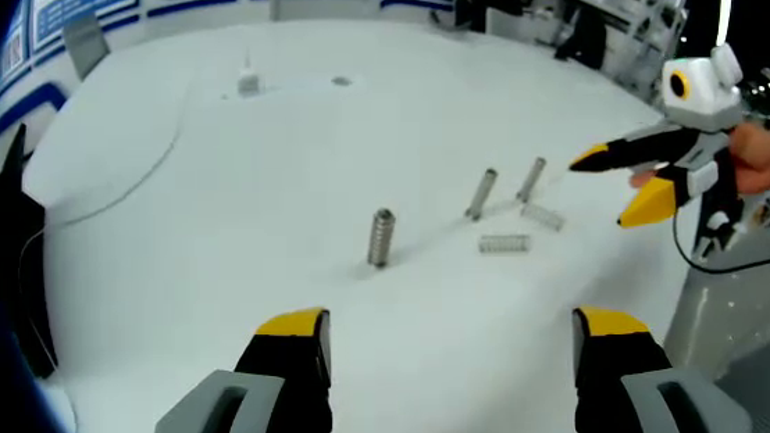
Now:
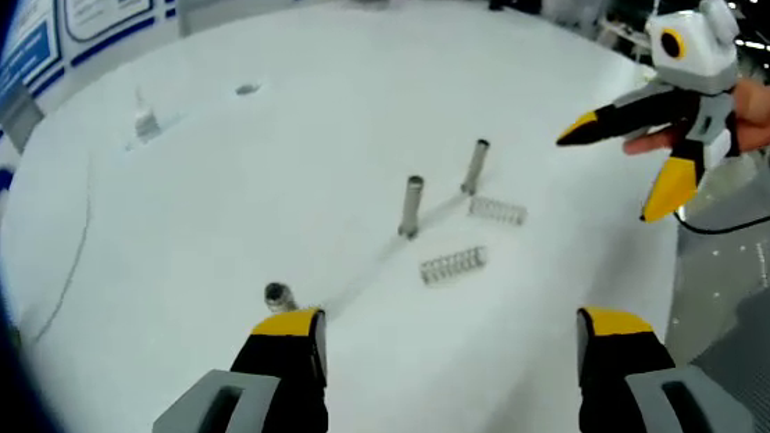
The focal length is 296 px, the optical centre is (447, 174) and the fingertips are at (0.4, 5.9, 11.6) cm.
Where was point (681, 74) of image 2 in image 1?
[686, 113]
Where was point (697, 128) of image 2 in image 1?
[686, 158]
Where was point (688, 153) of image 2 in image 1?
[671, 176]
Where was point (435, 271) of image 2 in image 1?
[490, 245]
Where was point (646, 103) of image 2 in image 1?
[654, 139]
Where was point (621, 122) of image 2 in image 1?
[630, 156]
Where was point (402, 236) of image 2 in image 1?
[467, 217]
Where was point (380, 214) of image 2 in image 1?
[452, 198]
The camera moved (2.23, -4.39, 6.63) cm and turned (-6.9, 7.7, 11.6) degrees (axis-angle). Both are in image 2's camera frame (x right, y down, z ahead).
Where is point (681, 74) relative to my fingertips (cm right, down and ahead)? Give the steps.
Same point in image 1: (686, 113)
Lens distortion: too large to triangulate
Estimated depth ≈ 17.4 cm
Right of the camera ≈ 19.2 cm
Down from the camera ≈ -8.2 cm
Offset = (right, down, depth) - fingertips = (19.2, -8.2, 17.4) - (0.4, 5.9, 11.6) = (18.8, -14.1, 5.8) cm
Is that point where the fingertips would close? no
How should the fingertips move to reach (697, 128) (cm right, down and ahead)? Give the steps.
Same point in image 1: (686, 158)
Lens distortion: too large to triangulate
Estimated depth ≈ 15.0 cm
Right of the camera ≈ 17.5 cm
Down from the camera ≈ -3.2 cm
Offset = (right, down, depth) - fingertips = (17.5, -3.2, 15.0) - (0.4, 5.9, 11.6) = (17.1, -9.1, 3.4) cm
Is that point where the fingertips would close? no
